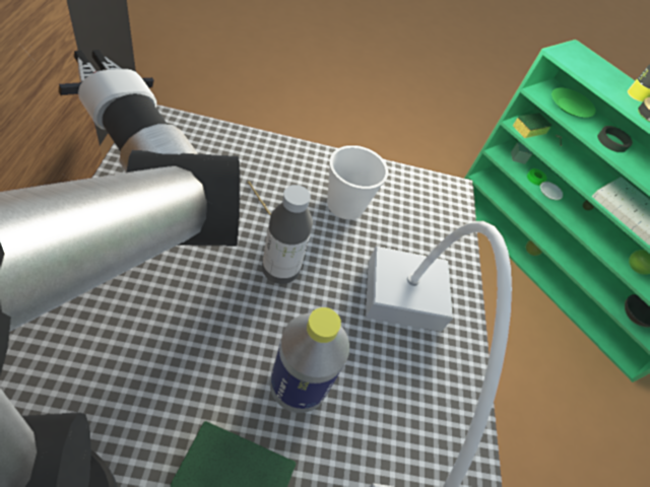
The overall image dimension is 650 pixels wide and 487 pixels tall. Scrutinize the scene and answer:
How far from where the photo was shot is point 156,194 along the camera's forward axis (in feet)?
1.165

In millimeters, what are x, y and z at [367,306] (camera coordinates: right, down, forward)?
(55, 84, 627)

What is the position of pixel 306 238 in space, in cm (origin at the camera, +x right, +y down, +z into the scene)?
(-2.2, -0.5, 56.9)

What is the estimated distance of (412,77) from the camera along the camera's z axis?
2.484 meters

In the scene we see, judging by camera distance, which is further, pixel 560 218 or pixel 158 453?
pixel 560 218

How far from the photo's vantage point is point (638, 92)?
4.455 feet

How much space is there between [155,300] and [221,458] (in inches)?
8.26

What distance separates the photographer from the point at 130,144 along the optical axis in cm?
45.8

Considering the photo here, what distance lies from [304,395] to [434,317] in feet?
0.681

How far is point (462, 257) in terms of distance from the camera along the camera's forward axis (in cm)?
72.4

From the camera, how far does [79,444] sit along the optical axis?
0.342 meters

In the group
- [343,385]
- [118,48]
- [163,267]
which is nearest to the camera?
[343,385]

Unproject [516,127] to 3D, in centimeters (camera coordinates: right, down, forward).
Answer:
(65.7, -39.9, 163.5)

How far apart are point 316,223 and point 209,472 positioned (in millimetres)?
366

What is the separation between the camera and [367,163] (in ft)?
2.343

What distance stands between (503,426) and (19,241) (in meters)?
1.481

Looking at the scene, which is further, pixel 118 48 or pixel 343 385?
pixel 118 48

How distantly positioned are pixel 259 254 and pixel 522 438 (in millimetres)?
1161

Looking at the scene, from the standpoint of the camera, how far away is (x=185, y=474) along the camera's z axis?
45.1 centimetres

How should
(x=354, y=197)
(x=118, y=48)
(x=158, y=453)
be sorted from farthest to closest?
(x=118, y=48)
(x=354, y=197)
(x=158, y=453)

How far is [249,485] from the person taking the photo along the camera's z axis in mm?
456

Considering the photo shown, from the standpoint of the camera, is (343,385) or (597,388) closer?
(343,385)

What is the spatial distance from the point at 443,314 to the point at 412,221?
0.623 ft
